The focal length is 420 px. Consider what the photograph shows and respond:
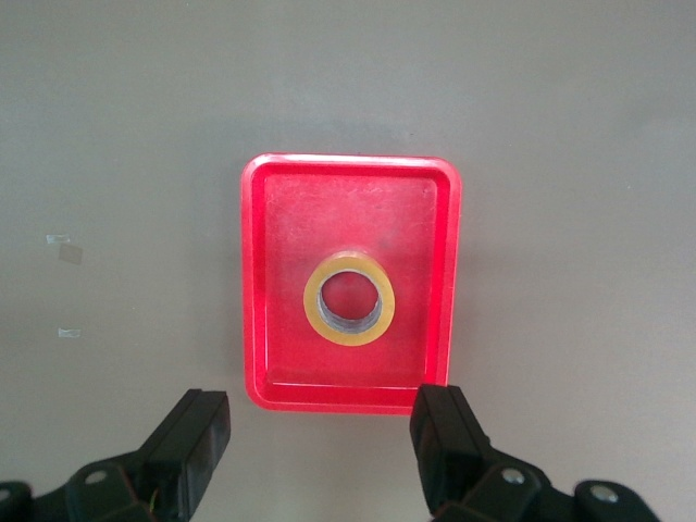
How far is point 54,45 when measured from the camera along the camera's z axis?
20.06 inches

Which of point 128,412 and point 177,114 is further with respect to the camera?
point 128,412

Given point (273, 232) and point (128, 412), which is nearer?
point (273, 232)

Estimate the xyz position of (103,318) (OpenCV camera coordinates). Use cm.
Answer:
(-33.8, 7.6, 57.1)

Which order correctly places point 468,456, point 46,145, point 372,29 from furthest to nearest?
point 46,145 > point 372,29 > point 468,456

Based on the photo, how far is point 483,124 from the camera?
51.5 cm

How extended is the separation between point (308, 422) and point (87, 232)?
393 millimetres

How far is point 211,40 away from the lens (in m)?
0.504

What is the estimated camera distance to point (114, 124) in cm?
52.5

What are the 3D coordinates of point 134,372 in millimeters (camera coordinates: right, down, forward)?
(-303, 154, 585)

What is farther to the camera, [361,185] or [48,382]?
[48,382]

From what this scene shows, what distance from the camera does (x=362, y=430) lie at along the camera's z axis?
0.593 m

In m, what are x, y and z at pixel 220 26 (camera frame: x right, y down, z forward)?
(-0.157, -0.284, 0.501)

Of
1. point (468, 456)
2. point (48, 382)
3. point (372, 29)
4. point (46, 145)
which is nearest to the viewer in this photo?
point (468, 456)

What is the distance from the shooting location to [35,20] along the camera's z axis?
505mm

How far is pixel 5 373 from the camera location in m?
0.589

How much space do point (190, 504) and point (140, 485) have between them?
0.90 inches

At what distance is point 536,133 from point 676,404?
42.1cm

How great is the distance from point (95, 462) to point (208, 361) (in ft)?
1.607

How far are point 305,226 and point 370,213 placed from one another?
0.085 meters

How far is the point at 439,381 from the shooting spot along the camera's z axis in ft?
1.825

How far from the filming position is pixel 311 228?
1.783 ft

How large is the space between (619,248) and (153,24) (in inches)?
25.33
